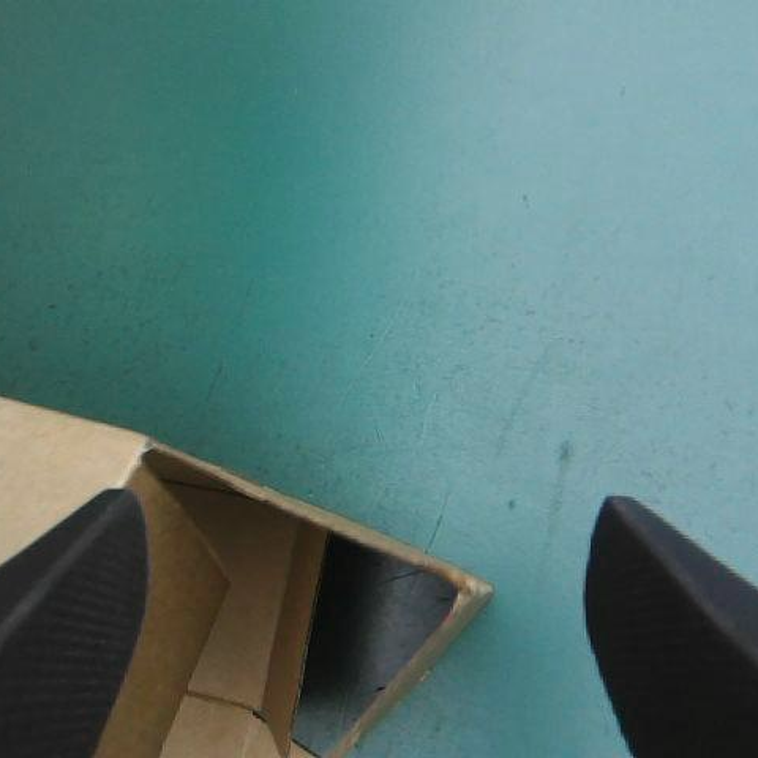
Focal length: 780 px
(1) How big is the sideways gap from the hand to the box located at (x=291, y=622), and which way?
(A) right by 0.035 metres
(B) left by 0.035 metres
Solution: B
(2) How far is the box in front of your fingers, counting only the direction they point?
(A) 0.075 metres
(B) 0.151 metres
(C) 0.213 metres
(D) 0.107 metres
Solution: C
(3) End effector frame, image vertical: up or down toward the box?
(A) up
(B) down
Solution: B
